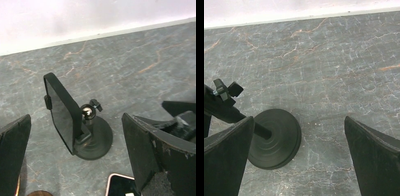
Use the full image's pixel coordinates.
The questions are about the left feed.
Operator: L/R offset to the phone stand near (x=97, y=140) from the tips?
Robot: The side offset from the fingertips to the phone stand near (x=97, y=140) works out to 4.7 centimeters right.
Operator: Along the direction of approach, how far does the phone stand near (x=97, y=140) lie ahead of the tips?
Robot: Along the gripper's pointing direction, the phone stand near (x=97, y=140) lies ahead of the fingertips by 8.3 centimeters.
